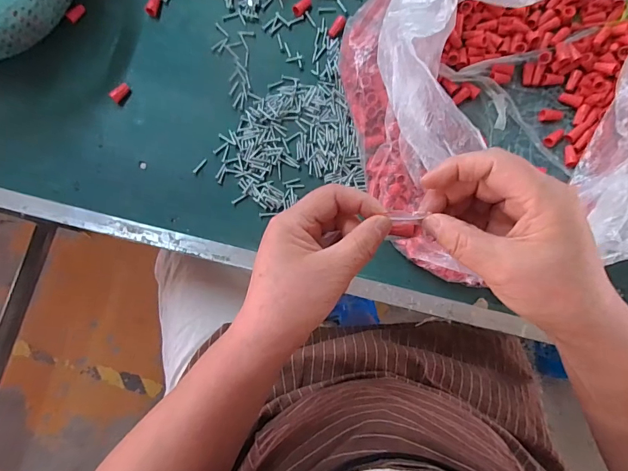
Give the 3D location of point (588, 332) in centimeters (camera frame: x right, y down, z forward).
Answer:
(15.2, 5.4, 22.1)

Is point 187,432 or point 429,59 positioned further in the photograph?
point 429,59

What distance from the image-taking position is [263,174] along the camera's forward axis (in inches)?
17.02

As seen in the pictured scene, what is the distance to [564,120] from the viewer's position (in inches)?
17.70

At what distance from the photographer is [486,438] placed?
344 millimetres

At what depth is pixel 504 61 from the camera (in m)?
0.441

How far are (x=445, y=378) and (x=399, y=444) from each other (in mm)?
163

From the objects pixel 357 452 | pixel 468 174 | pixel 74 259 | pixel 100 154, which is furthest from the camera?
pixel 74 259

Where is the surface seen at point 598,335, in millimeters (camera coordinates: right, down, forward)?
(158, 56, 221)

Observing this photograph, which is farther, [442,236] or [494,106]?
[494,106]

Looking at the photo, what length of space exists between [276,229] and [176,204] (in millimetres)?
221

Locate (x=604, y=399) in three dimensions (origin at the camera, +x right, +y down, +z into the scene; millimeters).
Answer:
(182, 104, 250)

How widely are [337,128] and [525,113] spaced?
0.693 feet

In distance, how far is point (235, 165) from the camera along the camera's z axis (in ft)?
1.422

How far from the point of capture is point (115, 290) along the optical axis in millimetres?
1155

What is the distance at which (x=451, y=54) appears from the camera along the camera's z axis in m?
0.442

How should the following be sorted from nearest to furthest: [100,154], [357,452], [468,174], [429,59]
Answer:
[468,174] < [357,452] < [429,59] < [100,154]

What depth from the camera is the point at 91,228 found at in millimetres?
428

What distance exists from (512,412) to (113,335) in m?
1.091

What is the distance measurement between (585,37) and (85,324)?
125.3 centimetres

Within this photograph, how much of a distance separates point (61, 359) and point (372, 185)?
1.136 meters

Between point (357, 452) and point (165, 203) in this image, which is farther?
point (165, 203)

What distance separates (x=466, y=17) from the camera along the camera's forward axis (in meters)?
0.448
